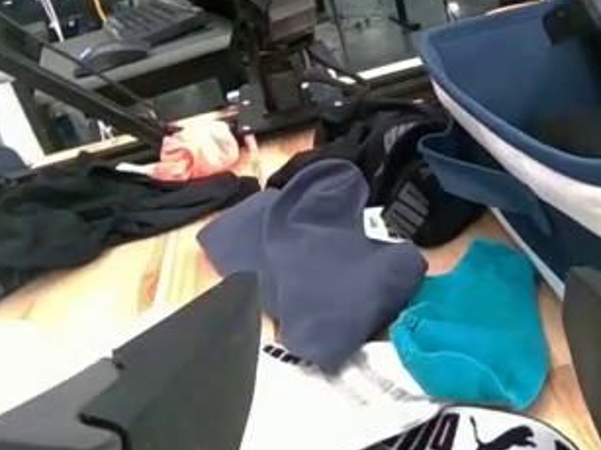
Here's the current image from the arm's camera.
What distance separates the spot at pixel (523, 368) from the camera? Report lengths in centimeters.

Its depth is about 30.4 cm.

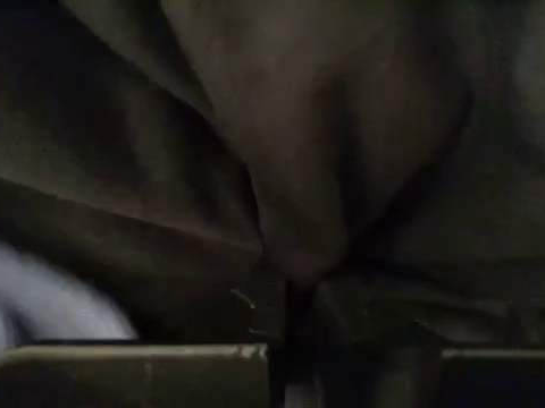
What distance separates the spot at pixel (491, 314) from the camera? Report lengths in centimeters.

Its depth is about 11.8 cm.

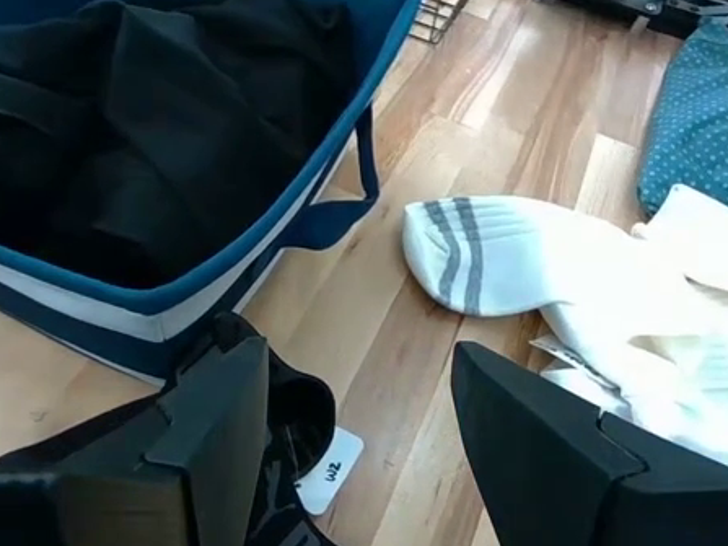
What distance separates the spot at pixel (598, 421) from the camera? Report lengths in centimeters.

Its depth is about 7.3 cm.

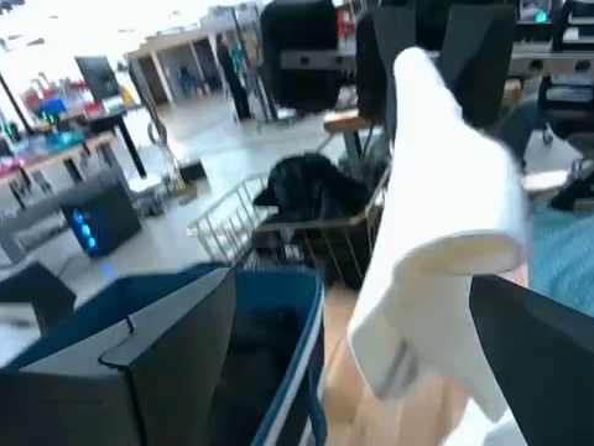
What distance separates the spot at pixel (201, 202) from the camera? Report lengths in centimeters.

Its depth is about 401.7 cm.

